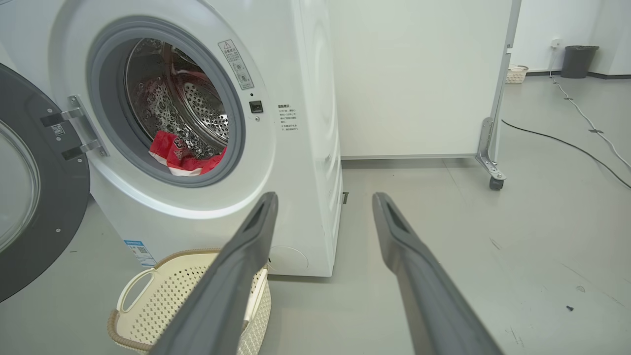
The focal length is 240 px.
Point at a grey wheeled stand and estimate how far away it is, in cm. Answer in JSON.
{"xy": [496, 184], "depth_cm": 85.2}
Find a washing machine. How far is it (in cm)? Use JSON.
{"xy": [239, 48], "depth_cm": 37.4}
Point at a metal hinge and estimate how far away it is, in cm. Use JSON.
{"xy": [77, 114], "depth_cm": 47.3}
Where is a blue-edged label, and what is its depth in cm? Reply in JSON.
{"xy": [141, 250], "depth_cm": 67.3}
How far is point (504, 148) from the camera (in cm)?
113.7
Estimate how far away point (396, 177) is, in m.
1.03
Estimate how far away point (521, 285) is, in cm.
54.9
